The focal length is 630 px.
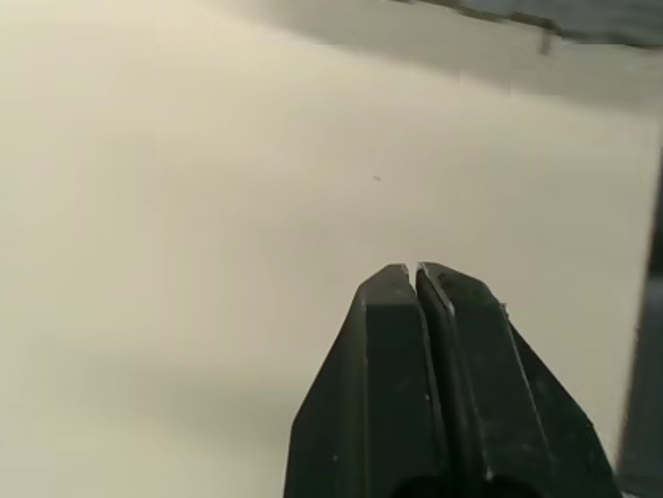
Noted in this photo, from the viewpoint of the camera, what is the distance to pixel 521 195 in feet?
0.472

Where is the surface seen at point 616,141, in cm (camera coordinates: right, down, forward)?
(7.0, -2.6, 14.8)

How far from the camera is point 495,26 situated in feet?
0.495

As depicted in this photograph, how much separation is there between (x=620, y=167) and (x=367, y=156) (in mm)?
62

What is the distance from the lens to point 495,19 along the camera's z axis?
0.496 ft

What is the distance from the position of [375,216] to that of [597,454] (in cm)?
8.6

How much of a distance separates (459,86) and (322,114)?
3.4cm

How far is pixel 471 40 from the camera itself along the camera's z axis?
0.150 m

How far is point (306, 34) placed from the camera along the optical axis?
0.150m

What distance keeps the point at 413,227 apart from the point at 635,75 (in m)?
0.071

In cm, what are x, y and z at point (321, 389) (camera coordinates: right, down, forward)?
(-0.1, 1.6, 7.0)

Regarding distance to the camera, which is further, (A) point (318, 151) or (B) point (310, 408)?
(A) point (318, 151)

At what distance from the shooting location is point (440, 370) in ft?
0.226

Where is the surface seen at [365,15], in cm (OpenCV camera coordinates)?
(0.8, -5.7, 15.0)

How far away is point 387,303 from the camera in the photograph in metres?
0.077

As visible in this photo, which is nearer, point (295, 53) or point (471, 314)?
point (471, 314)

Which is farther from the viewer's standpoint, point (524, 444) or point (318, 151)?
point (318, 151)

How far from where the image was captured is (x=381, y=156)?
5.68 inches

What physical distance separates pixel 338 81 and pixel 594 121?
0.063 meters

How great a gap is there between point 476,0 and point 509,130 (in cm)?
3.2

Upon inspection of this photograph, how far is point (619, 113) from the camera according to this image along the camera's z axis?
0.492 ft
